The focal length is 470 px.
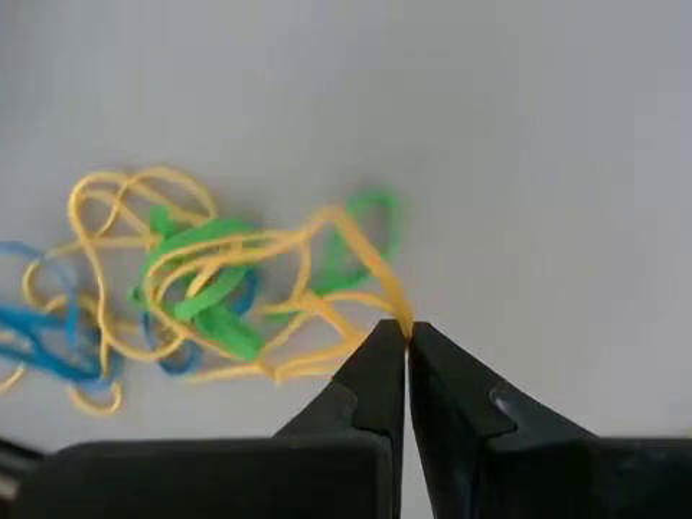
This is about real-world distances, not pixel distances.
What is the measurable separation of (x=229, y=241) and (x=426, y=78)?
10.2 centimetres

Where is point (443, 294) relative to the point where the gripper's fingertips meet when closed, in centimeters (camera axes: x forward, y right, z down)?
(9.7, 2.9, -0.4)

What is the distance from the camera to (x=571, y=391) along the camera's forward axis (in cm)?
22.0

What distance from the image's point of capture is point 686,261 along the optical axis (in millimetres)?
197

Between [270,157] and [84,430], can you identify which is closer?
[270,157]

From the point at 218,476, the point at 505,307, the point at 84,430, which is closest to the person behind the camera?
the point at 218,476

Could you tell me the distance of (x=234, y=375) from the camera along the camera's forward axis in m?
0.218

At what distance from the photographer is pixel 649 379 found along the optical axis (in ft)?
0.712

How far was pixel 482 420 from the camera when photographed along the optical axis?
62 millimetres

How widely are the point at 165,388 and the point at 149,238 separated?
0.074 m

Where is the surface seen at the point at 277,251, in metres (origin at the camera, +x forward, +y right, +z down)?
(0.201, -0.029, -0.003)

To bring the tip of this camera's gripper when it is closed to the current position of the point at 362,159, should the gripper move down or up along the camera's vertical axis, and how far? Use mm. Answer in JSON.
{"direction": "up", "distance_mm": 60}

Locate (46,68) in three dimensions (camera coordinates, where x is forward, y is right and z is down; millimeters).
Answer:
(181, -114, -73)

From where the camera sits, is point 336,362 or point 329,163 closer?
point 329,163

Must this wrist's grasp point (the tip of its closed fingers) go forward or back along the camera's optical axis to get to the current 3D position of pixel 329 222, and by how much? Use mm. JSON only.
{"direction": "forward", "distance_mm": 88}

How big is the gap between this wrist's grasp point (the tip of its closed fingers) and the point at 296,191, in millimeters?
103

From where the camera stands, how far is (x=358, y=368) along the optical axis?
0.080m

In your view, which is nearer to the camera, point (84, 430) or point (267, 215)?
point (267, 215)

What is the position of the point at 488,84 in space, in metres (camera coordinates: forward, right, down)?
(0.178, 0.055, -0.067)

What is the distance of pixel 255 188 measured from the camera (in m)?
0.193

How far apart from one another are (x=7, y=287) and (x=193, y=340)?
3.31 inches

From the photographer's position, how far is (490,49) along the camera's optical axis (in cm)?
17.4

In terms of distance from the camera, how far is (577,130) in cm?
18.2

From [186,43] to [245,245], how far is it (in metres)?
0.080

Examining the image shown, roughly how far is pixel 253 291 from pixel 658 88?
18.3cm

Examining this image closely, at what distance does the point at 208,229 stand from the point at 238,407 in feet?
0.293

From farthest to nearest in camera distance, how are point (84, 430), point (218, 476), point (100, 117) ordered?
point (84, 430)
point (100, 117)
point (218, 476)
